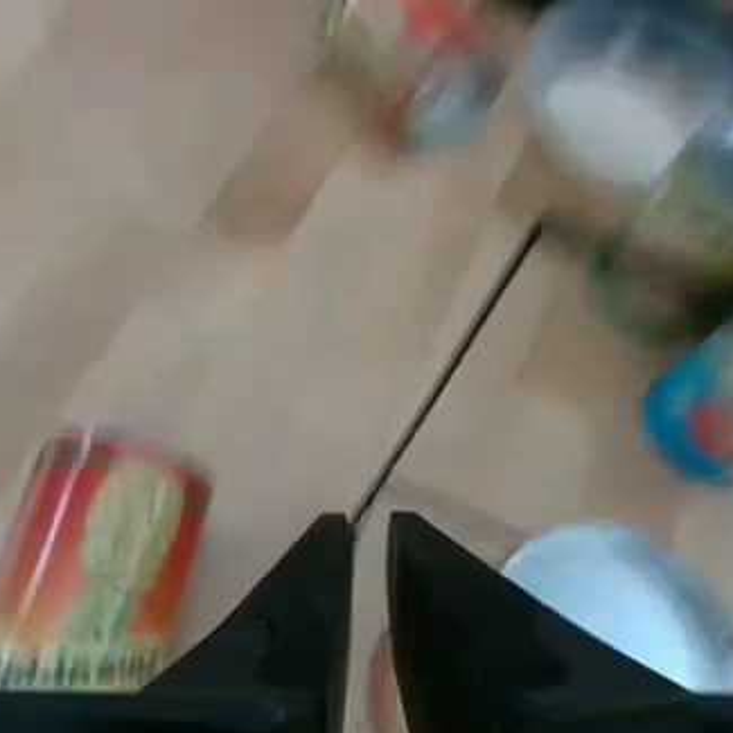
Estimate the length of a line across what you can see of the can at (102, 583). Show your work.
Physical span: about 6.1 cm
Opposite edges: (8, 546), (176, 612)
Span in pixels = sqrt((176 - 8)^2 + (612 - 546)^2) = 180 px
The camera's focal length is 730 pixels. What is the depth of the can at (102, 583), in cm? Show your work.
Distance = focal length * physical span / span in pixels = 730 * 6.1 / 180 = 24.7 cm
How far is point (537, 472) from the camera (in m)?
0.355
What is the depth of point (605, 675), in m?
0.061
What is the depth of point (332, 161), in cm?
42.4
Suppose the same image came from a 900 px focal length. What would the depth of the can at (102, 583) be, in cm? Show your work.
Distance = focal length * physical span / span in pixels = 900 * 6.1 / 180 = 30.5 cm
